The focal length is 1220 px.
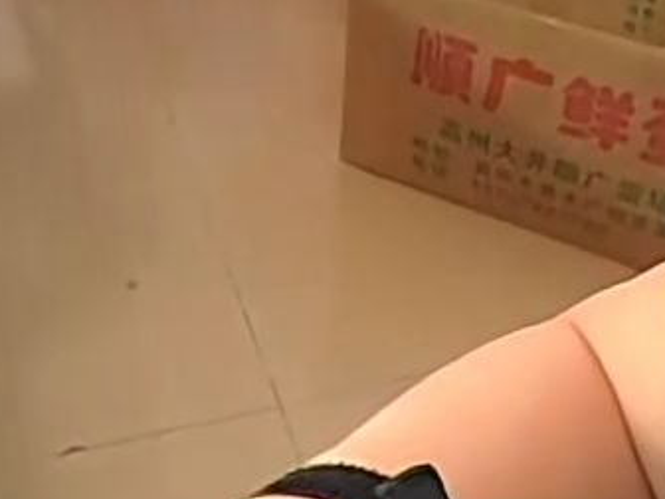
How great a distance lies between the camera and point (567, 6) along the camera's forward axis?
1414mm

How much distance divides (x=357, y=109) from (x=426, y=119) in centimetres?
9.7

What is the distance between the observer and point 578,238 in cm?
167.2

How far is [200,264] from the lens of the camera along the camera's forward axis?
6.628ft

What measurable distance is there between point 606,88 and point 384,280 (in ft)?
1.71

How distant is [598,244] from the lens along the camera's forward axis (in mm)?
1663

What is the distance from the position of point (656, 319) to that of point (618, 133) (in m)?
1.15

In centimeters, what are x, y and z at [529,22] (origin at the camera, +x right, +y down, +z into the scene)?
(23.3, -26.9, 143.5)

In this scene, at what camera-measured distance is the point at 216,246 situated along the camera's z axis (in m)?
2.01

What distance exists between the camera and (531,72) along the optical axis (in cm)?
149.1

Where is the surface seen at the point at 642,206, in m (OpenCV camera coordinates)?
(0.390, -0.055, 1.548)

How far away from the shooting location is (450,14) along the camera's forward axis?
4.889 feet

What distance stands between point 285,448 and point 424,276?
49.5 centimetres

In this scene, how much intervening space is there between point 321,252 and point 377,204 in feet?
0.39

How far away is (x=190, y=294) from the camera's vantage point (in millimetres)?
2014

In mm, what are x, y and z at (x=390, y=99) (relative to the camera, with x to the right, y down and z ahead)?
(78, -201, 1622)

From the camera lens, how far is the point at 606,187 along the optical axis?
1552mm
